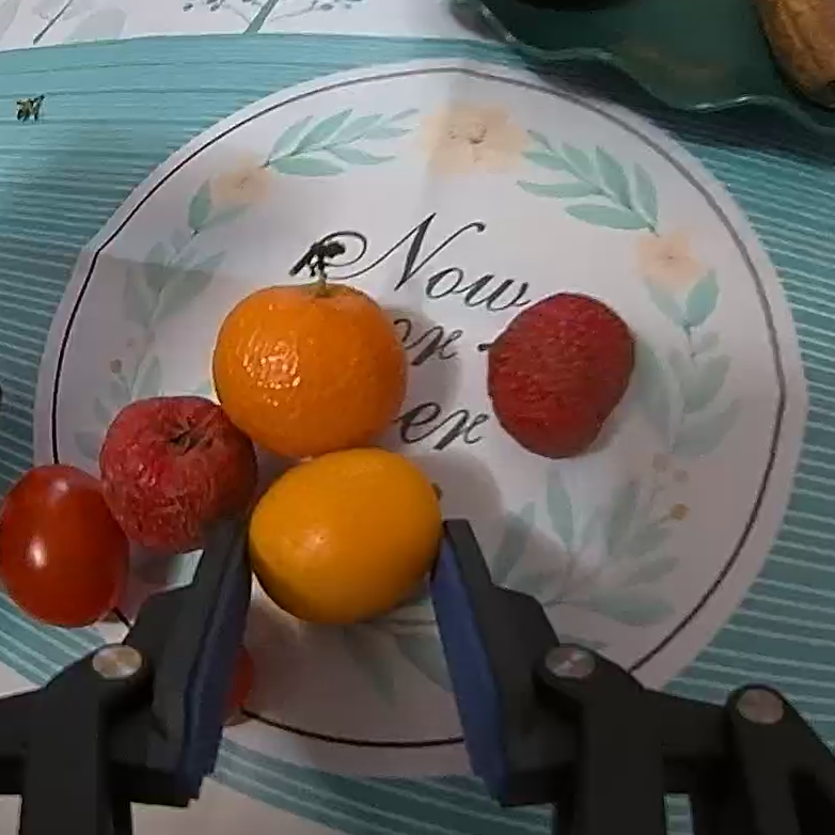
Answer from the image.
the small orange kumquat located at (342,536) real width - 35 millimeters
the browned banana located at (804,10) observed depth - 142 millimeters
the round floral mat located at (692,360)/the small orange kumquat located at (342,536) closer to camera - the small orange kumquat
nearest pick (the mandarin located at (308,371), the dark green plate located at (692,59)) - the mandarin
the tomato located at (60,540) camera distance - 125 millimeters
